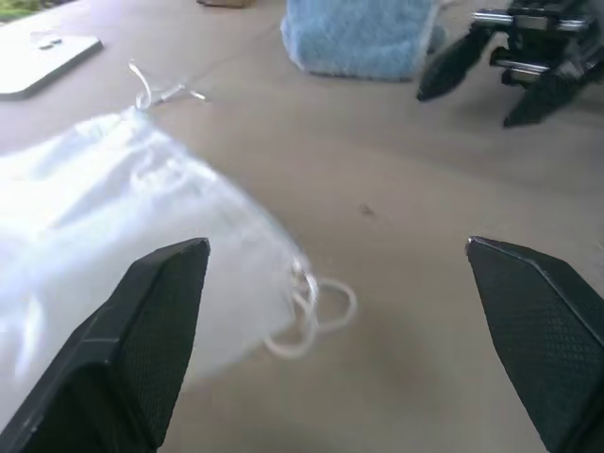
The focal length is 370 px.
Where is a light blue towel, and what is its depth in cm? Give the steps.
Position in the image: (349, 38)
Opposite edges: (283, 40), (444, 40)
Size in pixels = 444 - 283 = 161 px
Physical size ≈ 14.2 cm
Distance from the camera = focal length * physical size / size in pixels = 370 * 14.2 / 161 = 32.6 cm
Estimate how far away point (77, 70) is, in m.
0.376
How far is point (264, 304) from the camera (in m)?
0.142
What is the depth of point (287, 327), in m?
0.135
